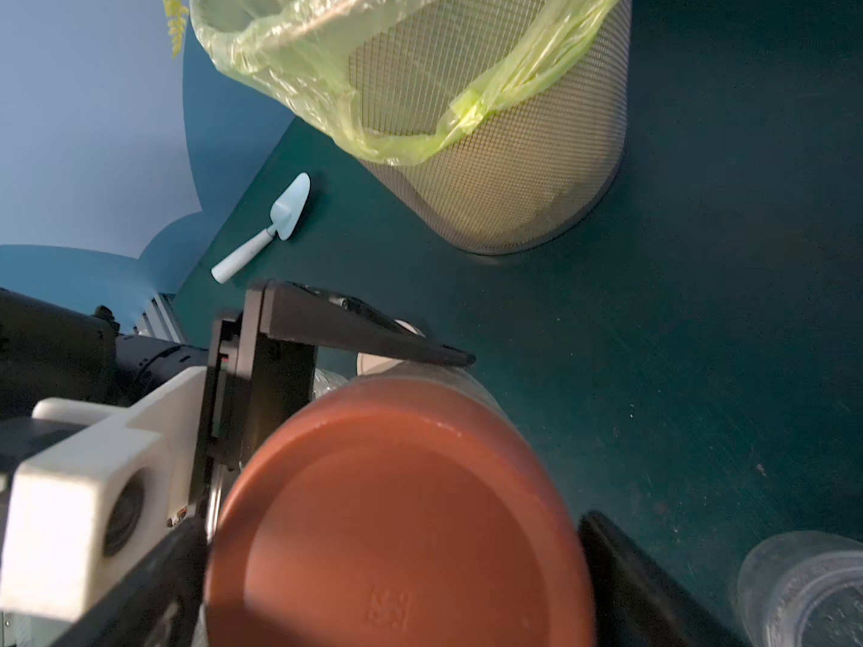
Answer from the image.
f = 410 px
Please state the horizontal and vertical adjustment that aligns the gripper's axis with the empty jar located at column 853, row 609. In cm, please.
Right by 26.2 centimeters, down by 15.1 centimeters

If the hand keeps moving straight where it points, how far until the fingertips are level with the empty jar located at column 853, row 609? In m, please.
0.073 meters

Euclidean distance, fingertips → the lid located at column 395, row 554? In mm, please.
17 millimeters

